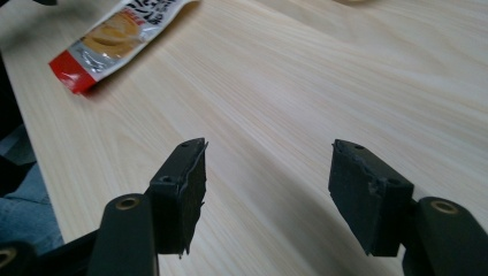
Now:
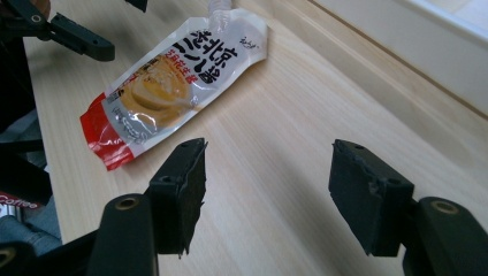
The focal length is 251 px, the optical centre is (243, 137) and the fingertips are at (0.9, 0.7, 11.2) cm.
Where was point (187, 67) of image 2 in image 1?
[137, 16]
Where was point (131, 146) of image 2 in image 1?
[93, 74]
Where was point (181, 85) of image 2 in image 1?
[132, 27]
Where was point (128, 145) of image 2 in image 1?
[90, 73]
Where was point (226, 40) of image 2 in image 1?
out of view
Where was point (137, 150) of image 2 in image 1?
[98, 76]
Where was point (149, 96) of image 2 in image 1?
[106, 36]
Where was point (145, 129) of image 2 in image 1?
[105, 60]
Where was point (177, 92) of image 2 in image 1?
[129, 32]
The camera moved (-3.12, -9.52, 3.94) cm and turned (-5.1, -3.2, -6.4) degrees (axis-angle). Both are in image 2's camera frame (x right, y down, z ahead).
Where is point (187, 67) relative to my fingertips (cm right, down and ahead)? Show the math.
Match in image 1: (137, 16)
Lens distortion: small
Without the rotation = (137, 16) rotated by (5.1, 3.2, 6.4) degrees = (164, -21)
Disparity in y = -21 - 67 = -88 px
Pixels from centre = -21 - 137 = -158 px
Depth = (focal length * move down - pixels from centre * move ahead) / disparity = (251 * (-9.52) - (-158) * 3.94) / (-88) = (-2389.52 - (-622.52)) / (-88) = -1767 / (-88) = 20.1 cm
Right of the camera = (x - centre x) * depth / focal length = (187 - 243) * 20.1 / 251 = -4.5 cm
Down from the camera = (y - centre y) * depth / focal length = (67 - 137) * 20.1 / 251 = -5.6 cm
Offset = (right, down, depth) - fingertips = (-4.5, -5.6, 20.1) - (0.9, 0.7, 11.2) = (-5.4, -6.3, 8.9) cm
Would closing now pinch that exact spot? no
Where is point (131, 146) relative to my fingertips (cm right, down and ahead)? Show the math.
Match in image 1: (93, 74)
Lens distortion: small
Without the rotation = (93, 74) rotated by (5.1, 3.2, 6.4) degrees = (116, 36)
Disparity in y = 36 - 146 = -110 px
Pixels from centre = 36 - 137 = -101 px
Depth = (focal length * move down - pixels from centre * move ahead) / disparity = (251 * (-9.52) - (-101) * 3.94) / (-110) = (-2389.52 - (-397.94)) / (-110) = -1991.58 / (-110) = 18.1 cm
Right of the camera = (x - centre x) * depth / focal length = (131 - 243) * 18.1 / 251 = -8.1 cm
Down from the camera = (y - centre y) * depth / focal length = (146 - 137) * 18.1 / 251 = 0.6 cm
Offset = (right, down, depth) - fingertips = (-8.1, 0.6, 18.1) - (0.9, 0.7, 11.2) = (-9.0, -0.1, 6.9) cm
Would closing now pinch that exact spot? no
